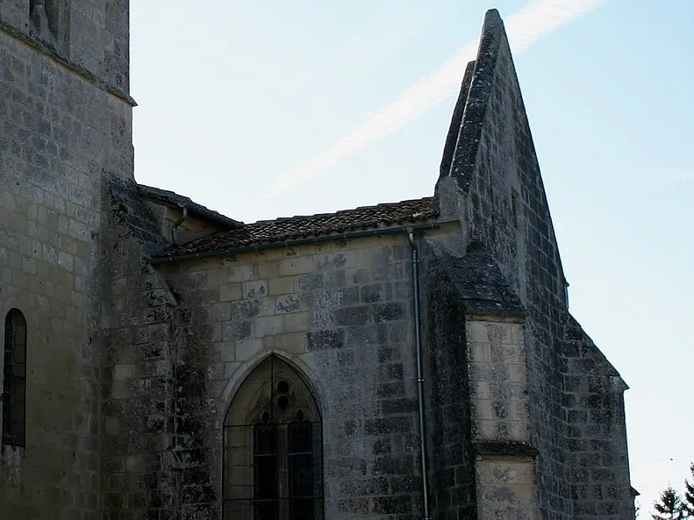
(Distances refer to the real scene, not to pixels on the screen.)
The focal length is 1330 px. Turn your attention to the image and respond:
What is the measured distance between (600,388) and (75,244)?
9.69 metres

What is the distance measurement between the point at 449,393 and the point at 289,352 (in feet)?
9.09

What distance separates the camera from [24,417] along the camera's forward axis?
19.8 meters

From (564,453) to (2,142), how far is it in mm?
11043

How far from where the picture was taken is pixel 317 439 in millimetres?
20655

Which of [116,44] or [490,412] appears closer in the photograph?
[490,412]

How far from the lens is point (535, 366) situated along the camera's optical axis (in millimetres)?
23048

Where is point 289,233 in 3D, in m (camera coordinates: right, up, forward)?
(-0.92, 0.42, 21.51)

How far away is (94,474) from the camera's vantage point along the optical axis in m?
21.1

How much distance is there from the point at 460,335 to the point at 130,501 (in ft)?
19.4

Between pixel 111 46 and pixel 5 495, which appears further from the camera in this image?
pixel 111 46

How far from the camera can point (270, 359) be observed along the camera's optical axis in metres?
21.2

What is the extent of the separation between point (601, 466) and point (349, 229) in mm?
6857

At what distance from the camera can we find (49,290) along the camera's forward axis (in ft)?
68.4

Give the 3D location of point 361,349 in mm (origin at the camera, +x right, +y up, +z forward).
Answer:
(197, -1357, 20474)

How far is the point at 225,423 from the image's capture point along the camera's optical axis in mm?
21150

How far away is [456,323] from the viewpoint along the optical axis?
19523 mm

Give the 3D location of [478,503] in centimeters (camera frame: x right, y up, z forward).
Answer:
(175, -331, 1857)

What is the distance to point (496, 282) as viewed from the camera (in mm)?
19776

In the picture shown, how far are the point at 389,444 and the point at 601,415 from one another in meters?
5.82
